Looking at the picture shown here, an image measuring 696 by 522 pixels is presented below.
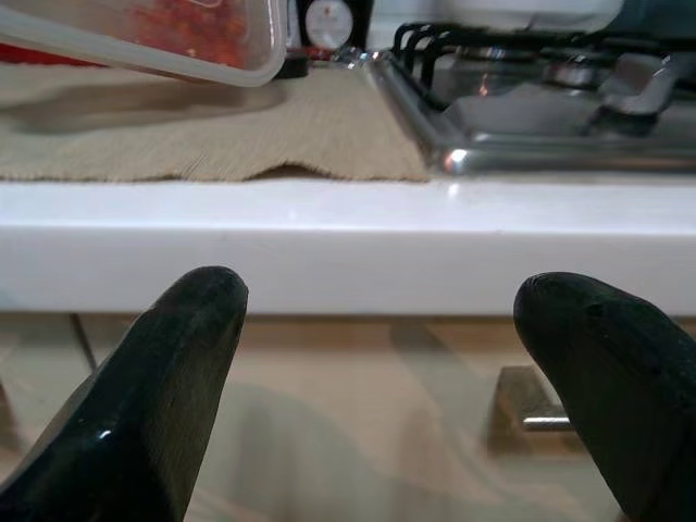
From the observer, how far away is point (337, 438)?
0.722 feet

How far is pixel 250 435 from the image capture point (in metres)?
0.218

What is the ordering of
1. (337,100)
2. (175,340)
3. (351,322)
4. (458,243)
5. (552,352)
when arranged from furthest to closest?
(337,100) > (351,322) > (458,243) > (552,352) > (175,340)

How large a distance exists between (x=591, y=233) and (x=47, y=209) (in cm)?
18.6

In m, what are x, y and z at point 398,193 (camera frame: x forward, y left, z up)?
(0.169, -0.020, 0.024)

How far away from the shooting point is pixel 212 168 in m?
0.184

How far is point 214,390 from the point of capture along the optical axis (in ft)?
0.269

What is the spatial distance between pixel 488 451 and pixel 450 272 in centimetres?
12.5

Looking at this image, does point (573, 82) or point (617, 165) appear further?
point (573, 82)

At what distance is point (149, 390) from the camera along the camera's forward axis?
0.195 feet

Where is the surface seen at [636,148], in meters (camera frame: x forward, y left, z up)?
(0.193, -0.129, 0.048)

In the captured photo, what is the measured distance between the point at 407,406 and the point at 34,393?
0.172 meters

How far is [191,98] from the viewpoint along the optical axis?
0.296m

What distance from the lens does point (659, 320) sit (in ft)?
0.228

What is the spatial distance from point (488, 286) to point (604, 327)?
0.085m

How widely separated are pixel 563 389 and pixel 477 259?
2.78 inches

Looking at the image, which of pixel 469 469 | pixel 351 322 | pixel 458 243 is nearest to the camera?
pixel 458 243

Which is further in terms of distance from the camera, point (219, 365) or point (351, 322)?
point (351, 322)

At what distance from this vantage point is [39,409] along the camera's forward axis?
0.680 feet

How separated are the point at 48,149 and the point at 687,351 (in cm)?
23.5

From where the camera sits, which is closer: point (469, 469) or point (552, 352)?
point (552, 352)

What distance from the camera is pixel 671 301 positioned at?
6.33 inches

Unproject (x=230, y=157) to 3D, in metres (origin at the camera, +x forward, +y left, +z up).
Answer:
(0.194, 0.051, 0.044)
